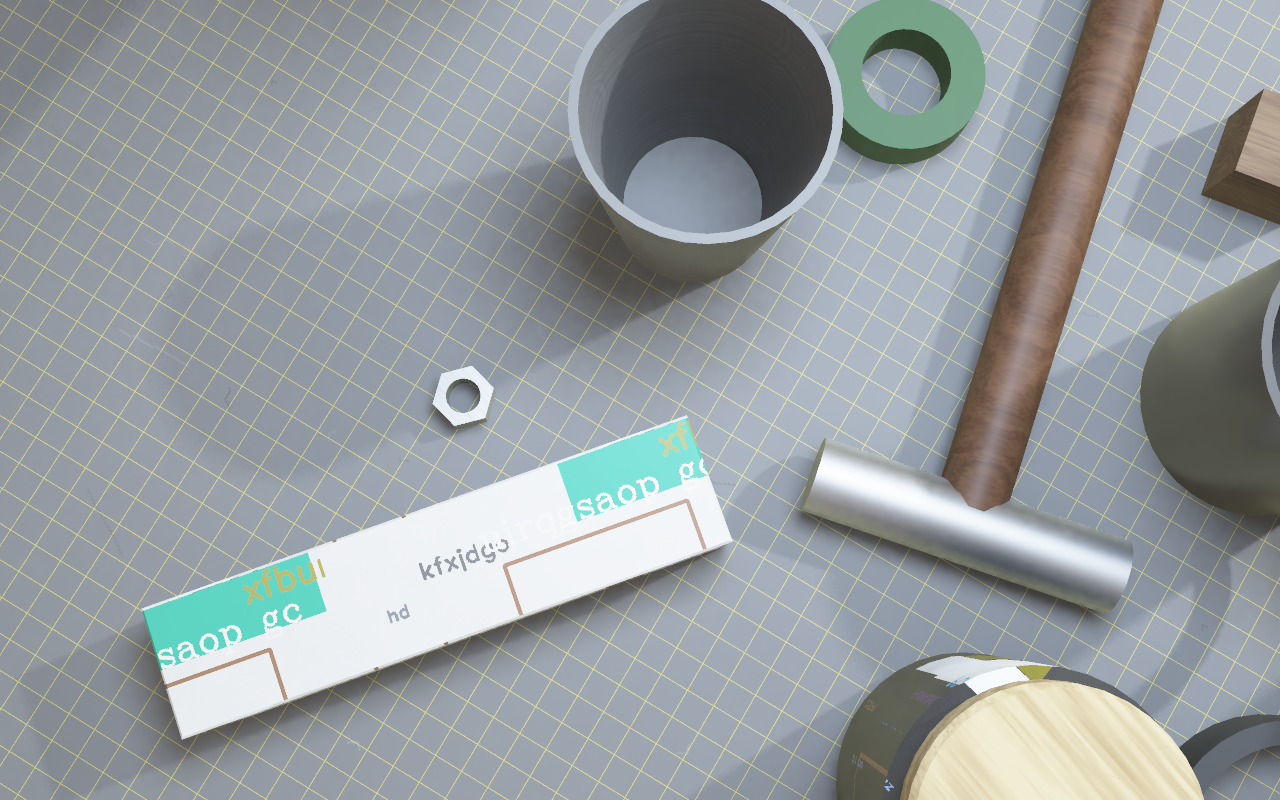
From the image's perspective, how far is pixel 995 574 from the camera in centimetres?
50.7

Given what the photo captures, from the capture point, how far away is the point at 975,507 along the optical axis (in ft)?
1.640

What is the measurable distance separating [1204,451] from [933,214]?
12.7 centimetres

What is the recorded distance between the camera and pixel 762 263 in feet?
1.762

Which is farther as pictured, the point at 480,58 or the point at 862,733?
the point at 480,58

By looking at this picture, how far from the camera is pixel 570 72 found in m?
0.546

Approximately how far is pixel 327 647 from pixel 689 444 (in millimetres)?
136

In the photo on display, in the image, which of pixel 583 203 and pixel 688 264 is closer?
pixel 688 264

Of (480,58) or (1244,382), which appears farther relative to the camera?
(480,58)

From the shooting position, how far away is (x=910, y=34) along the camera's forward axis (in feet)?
1.749

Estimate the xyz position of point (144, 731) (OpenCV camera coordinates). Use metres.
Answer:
(-0.173, 0.116, 0.515)

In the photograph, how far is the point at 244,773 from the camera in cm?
51.3

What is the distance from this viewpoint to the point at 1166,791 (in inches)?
15.59

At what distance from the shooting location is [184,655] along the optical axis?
48.1 centimetres

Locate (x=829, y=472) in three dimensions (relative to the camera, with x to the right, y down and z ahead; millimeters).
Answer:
(64, 25, 501)

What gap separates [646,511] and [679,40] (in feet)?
0.499

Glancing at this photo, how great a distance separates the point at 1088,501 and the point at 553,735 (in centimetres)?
20.7
